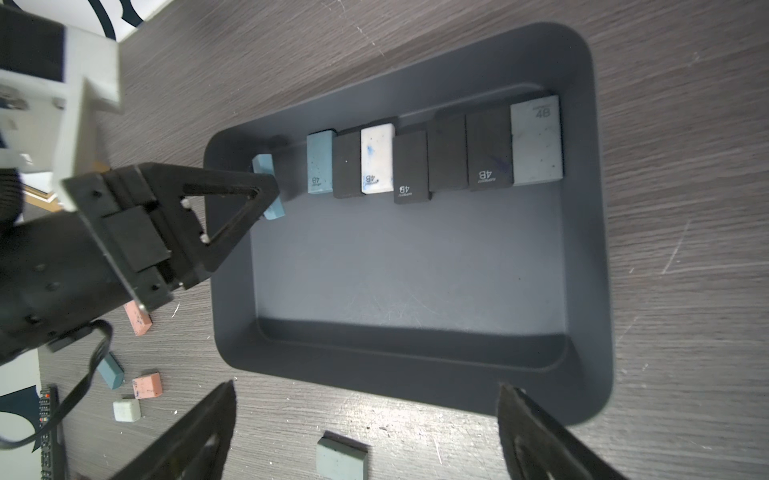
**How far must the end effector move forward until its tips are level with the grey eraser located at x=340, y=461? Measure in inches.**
2.4 inches along the approach axis.

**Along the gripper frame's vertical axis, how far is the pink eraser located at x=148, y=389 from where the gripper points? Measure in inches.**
The TCP, moving up or down in the end effector's frame to center on the pink eraser located at x=148, y=389, needs to go 8.6 inches down.

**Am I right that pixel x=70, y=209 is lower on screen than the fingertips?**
No.

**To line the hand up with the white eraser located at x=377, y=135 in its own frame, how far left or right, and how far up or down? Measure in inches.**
The in-plane displacement from the gripper axis to the white eraser located at x=377, y=135 amounts to 0.1 inches right and 2.5 inches up.

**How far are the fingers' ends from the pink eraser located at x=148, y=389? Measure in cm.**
The gap is 39.1 centimeters.

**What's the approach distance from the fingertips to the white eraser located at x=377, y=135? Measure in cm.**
Approximately 14.7 centimeters.

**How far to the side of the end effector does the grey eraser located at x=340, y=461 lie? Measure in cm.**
2.7 centimeters left to line up with the grey eraser located at x=340, y=461.

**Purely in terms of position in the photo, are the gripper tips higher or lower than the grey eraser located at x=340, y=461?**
In the photo, the gripper tips appear higher than the grey eraser located at x=340, y=461.

